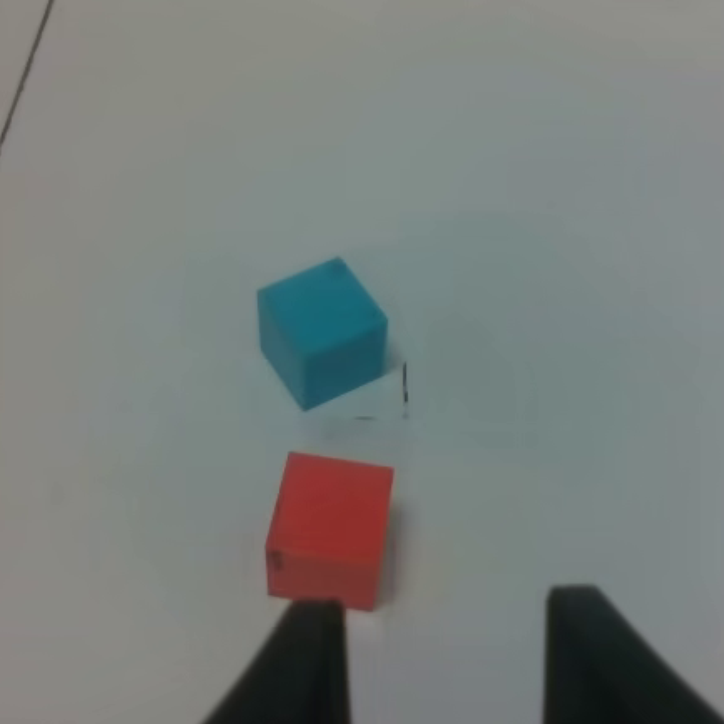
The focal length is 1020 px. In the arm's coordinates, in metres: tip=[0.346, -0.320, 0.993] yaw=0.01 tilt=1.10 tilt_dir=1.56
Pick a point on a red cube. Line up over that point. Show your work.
Red cube: at (330, 527)
Where the gripper would land: below the picture
Offset right in the picture ≈ -0.013 m
Offset up in the picture ≈ 0.141 m
Picture right, in the arm's axes = (cos(yaw), sin(yaw)) = (cos(0.01), sin(0.01)) = (1.000, 0.010)
Picture up, in the arm's axes = (-sin(yaw), cos(yaw)) = (-0.010, 1.000)
Move = offset right × picture right + offset up × picture up = -0.013 × (1.000, 0.010) + 0.141 × (-0.010, 1.000) = (-0.014, 0.141) m
Goal = tip + move = (0.346, -0.320) + (-0.014, 0.141) = (0.332, -0.179) m
Distance to move = √((-0.014)² + 0.141²) = 0.142 m
Lined up to begin with (within 0.02 m)? 0.142 ≥ 0.02, so no
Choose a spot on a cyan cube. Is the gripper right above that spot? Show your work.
Cyan cube: at (320, 331)
Where the gripper would land: below the picture
Offset right in the picture ≈ -0.019 m
Offset up in the picture ≈ 0.231 m
Picture right, in the arm's axes = (cos(yaw), sin(yaw)) = (cos(0.01), sin(0.01)) = (1.000, 0.010)
Picture up, in the arm's axes = (-sin(yaw), cos(yaw)) = (-0.010, 1.000)
Move = offset right × picture right + offset up × picture up = -0.019 × (1.000, 0.010) + 0.231 × (-0.010, 1.000) = (-0.021, 0.231) m
Goal = tip + move = (0.346, -0.320) + (-0.021, 0.231) = (0.325, -0.089) m
Distance to move = √((-0.021)² + 0.231²) = 0.232 m
Lined up (within 0.02 m)? 0.232 ≥ 0.02, so no
